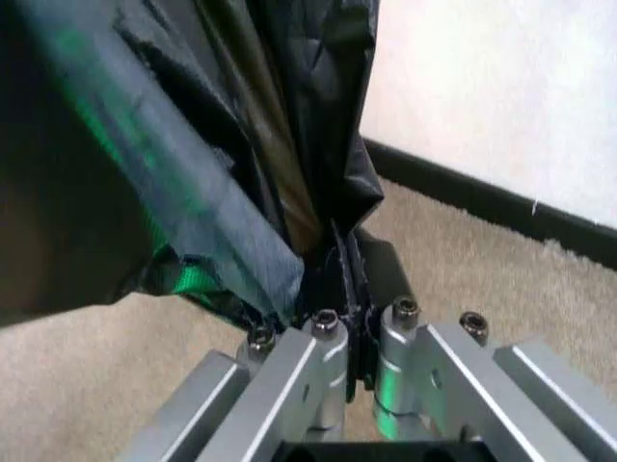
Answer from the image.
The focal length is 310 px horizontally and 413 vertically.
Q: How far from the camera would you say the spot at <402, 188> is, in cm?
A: 55.5
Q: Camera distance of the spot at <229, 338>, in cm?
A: 42.2
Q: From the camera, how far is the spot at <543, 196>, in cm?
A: 44.8
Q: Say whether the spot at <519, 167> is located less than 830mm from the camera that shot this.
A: Yes.
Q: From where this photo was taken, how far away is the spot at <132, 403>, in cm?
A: 38.3
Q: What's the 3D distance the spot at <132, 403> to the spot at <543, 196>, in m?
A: 0.596
